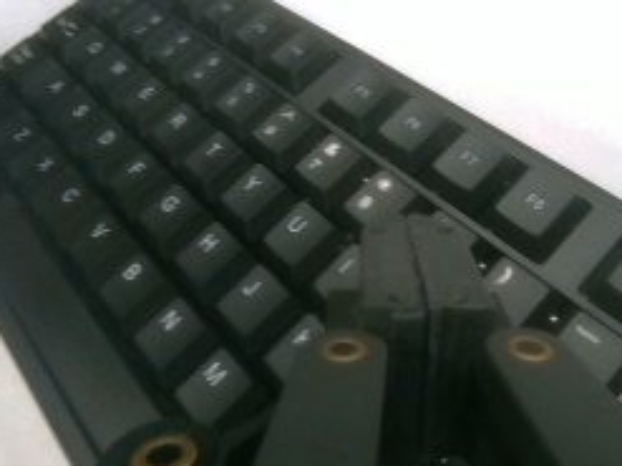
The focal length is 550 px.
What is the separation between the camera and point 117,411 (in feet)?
0.414

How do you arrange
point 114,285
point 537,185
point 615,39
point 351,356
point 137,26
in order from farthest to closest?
point 137,26, point 615,39, point 114,285, point 537,185, point 351,356

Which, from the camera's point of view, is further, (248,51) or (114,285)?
(248,51)

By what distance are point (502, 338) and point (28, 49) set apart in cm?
20.5

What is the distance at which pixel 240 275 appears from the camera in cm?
13.4

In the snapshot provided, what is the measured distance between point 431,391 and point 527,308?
0.137 ft

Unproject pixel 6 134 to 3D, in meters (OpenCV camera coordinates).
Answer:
(-0.099, -0.032, 0.185)

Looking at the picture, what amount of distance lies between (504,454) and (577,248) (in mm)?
64

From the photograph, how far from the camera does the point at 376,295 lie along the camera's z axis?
76 mm

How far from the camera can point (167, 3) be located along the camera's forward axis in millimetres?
200

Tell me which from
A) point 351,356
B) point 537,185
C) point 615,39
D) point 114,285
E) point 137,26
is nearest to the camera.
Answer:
point 351,356

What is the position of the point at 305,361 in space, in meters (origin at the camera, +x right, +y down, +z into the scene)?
(0.000, 0.016, 0.067)

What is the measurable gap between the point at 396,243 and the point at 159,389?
2.80 inches

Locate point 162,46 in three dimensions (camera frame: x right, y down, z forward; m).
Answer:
(-0.048, -0.061, 0.182)

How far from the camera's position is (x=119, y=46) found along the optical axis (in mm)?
196

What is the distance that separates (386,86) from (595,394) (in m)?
0.105

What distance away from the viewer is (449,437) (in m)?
0.078

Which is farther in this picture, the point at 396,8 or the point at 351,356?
the point at 396,8

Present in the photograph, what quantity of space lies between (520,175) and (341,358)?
79 mm

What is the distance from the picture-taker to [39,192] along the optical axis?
16.7cm

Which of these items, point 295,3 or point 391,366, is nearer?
point 391,366

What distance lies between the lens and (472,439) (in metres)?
0.076

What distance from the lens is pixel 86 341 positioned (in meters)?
0.138
